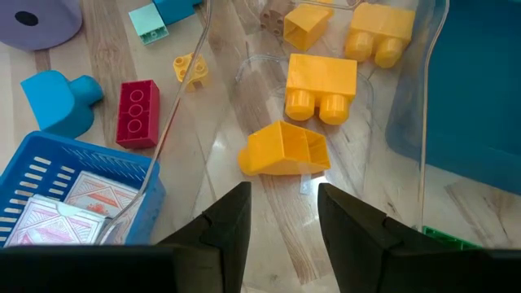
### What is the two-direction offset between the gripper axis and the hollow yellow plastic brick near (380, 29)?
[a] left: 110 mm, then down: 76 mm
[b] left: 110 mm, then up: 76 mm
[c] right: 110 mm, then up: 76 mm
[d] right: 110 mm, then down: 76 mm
c

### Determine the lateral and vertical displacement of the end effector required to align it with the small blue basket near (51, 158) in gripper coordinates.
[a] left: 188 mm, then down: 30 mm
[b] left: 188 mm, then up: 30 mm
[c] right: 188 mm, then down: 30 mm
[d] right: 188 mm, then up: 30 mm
a

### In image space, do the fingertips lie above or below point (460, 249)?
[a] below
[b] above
b

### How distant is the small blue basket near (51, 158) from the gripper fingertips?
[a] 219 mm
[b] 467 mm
a

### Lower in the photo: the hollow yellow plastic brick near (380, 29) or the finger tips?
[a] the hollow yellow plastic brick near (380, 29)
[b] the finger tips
b

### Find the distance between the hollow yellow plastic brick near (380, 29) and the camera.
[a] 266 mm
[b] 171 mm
a

